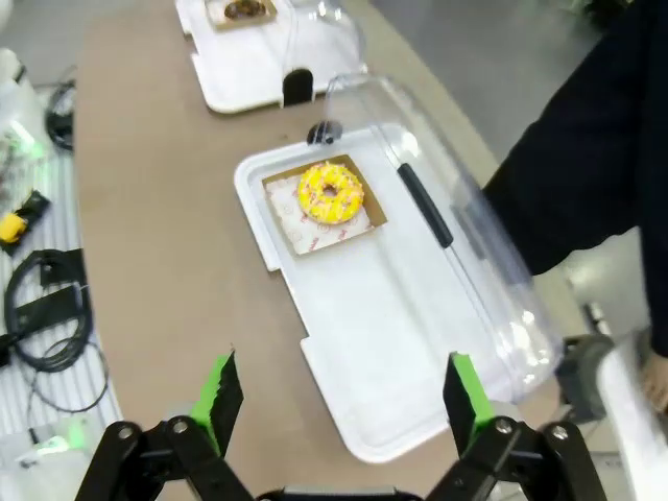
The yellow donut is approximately 9.4 centimetres in width.
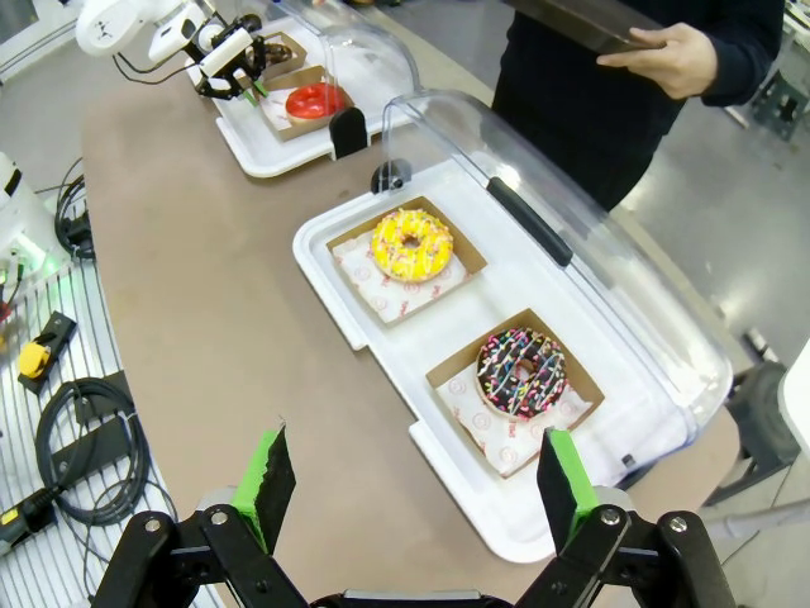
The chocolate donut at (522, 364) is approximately 9.0 centimetres in width.
